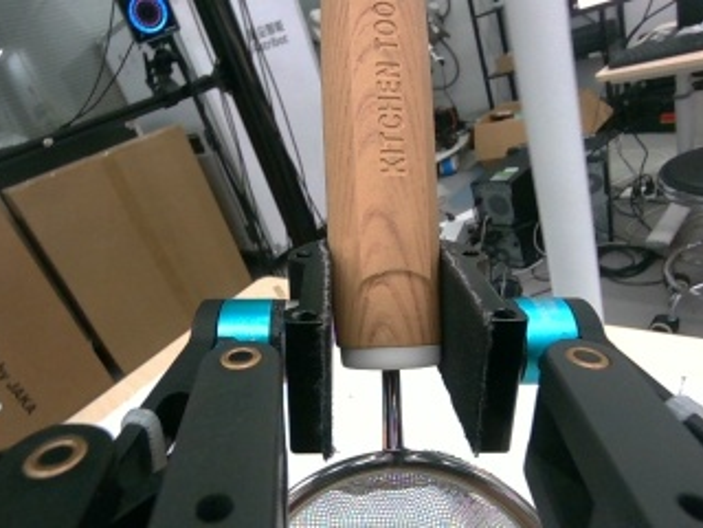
I'd like the distance from the camera to point (16, 100).
2.41 meters
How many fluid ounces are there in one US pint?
There are 16 US fluid ounces in one US pint.
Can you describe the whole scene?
A black gripper with turquoise parts holds a wooden handle stamped with lettering, which joins a metal rim with fine mesh. Below it is a pale tabletop. Behind are large cardboard boxes on the left, a thick white pole, and a messy floor with cables and electronic equipment on the right.
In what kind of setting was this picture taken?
It looks like a cluttered workshop or robotics lab with equipment, cables and cardboard boxes around.
Can you tell me which is farther away, point (477, 223) or point (271, 284)?
Point (477, 223)
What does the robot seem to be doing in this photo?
Gripping a kitchen strainer
